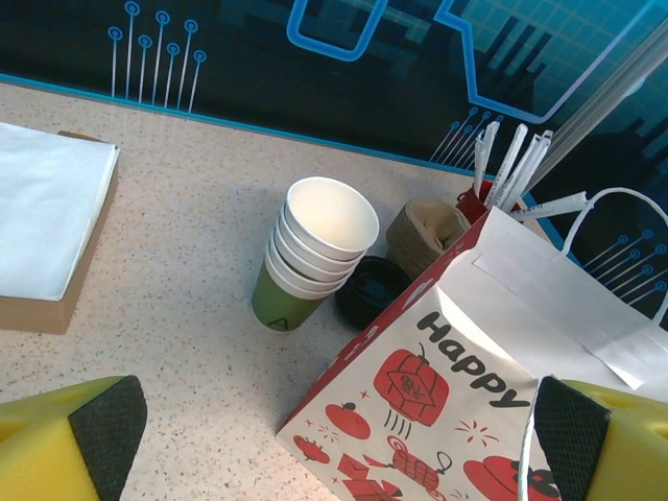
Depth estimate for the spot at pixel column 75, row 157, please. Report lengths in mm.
419 mm
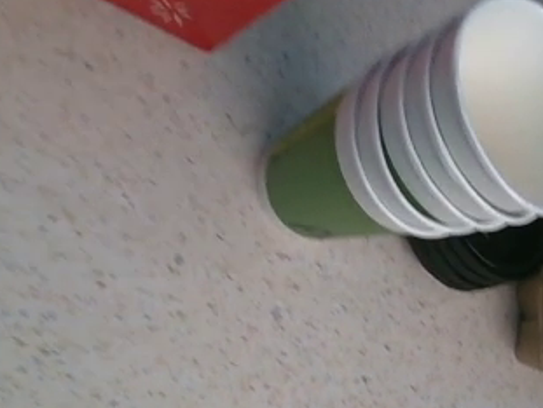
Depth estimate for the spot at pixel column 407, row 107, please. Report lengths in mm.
259 mm
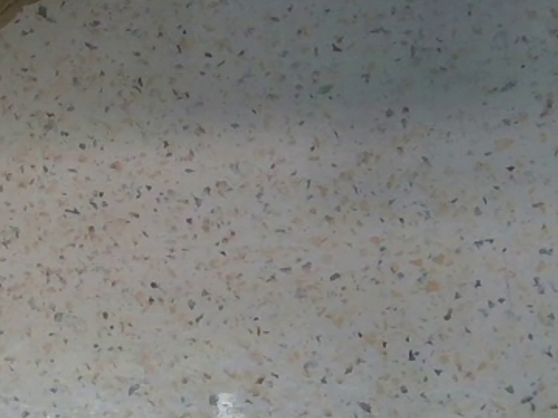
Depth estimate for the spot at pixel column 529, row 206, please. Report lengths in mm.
188 mm
